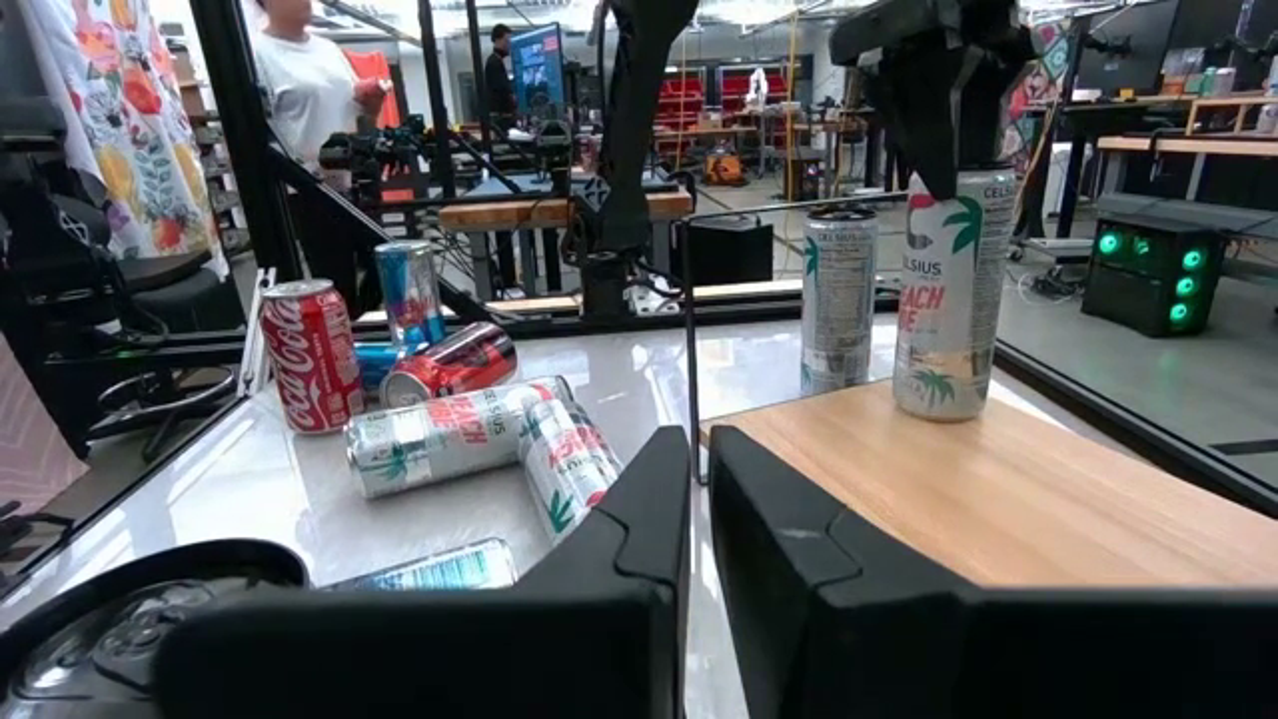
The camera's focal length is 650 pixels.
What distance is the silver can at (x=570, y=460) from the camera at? 14 inches.
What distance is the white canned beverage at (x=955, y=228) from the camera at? 15 inches.
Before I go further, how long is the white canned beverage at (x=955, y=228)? It comes to about 6 inches.
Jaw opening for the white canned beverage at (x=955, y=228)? Best guess: 2 inches.
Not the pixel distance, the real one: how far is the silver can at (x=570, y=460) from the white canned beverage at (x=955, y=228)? Best guess: 10 inches.
